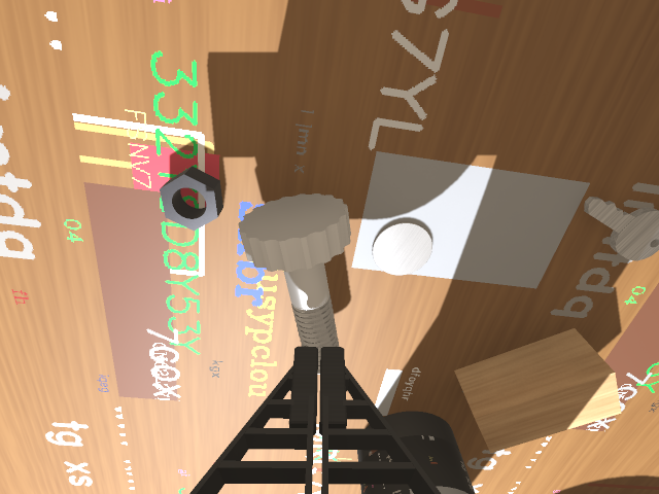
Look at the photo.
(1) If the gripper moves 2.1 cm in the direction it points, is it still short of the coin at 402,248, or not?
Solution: Yes
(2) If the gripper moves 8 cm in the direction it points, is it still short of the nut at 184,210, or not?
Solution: No
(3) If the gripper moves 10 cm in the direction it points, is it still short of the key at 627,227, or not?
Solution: No
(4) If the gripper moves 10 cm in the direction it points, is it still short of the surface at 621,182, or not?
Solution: No
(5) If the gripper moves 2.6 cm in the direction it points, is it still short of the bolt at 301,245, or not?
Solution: No
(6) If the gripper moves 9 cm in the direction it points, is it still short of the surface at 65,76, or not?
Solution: No
